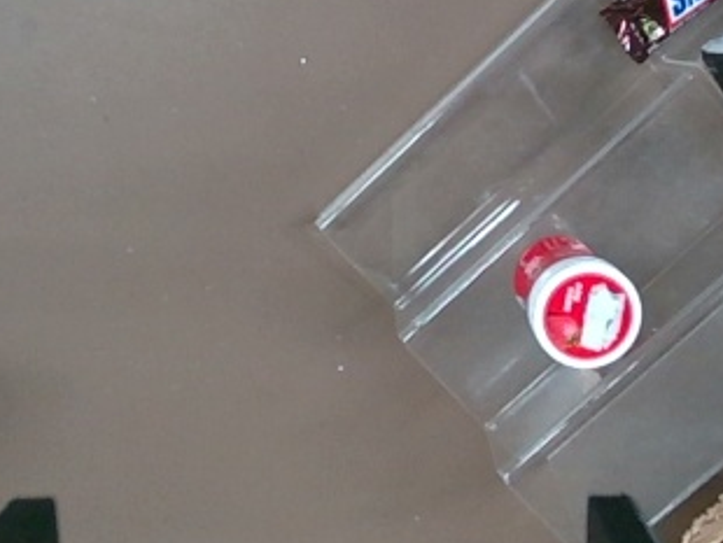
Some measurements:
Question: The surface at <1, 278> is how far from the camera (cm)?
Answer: 62.0 centimetres

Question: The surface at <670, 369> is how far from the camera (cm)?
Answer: 52.8 centimetres

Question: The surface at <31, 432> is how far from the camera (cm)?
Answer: 64.4 centimetres

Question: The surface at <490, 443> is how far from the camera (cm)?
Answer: 61.0 centimetres

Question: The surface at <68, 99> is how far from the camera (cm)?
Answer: 59.1 centimetres

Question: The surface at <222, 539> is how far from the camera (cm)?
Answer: 65.6 centimetres

